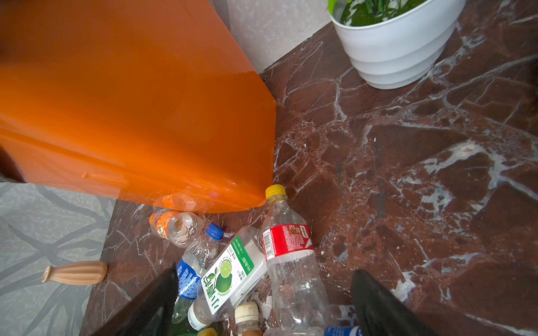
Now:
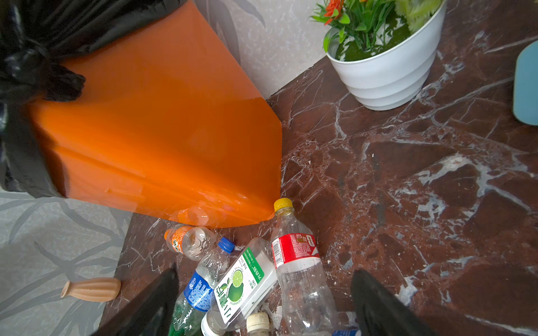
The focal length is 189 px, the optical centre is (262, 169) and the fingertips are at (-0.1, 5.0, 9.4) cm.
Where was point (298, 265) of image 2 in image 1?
[289, 257]
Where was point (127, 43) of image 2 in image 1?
out of view
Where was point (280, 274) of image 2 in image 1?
[271, 265]
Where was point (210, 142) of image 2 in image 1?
[193, 121]
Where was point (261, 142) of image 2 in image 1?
[252, 122]
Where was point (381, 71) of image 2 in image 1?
[392, 40]
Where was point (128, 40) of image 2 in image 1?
out of view
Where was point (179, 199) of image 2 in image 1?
[160, 187]
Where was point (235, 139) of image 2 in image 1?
[222, 118]
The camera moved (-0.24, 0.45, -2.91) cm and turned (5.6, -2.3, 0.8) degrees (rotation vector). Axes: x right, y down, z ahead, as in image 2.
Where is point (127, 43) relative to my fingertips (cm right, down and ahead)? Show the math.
In image 1: out of view, so can't triangulate
Estimated depth ≈ 17.0 cm
Right of the camera ≈ -12.1 cm
Down from the camera ≈ -10.7 cm
Offset = (right, down, depth) − fingertips = (-12.1, -10.7, 17.0) − (-0.1, 5.0, 9.4) = (-12.0, -15.7, 7.6) cm
If I closed now, would that point be between the fingertips? no
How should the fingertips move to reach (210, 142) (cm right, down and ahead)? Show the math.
In image 1: (193, 121)
Lens distortion: small
With the camera's turn undone = (193, 121) rotated by (-5.6, 2.3, -0.8) degrees = (202, 142)
Disparity in x = 202 − 210 = -8 px, too small to triangulate
Estimated depth ≈ 23.7 cm
Right of the camera ≈ -6.5 cm
Down from the camera ≈ -3.2 cm
Offset = (right, down, depth) − fingertips = (-6.5, -3.2, 23.7) − (-0.1, 5.0, 9.4) = (-6.4, -8.2, 14.3) cm
If I closed now, would that point be between the fingertips? no
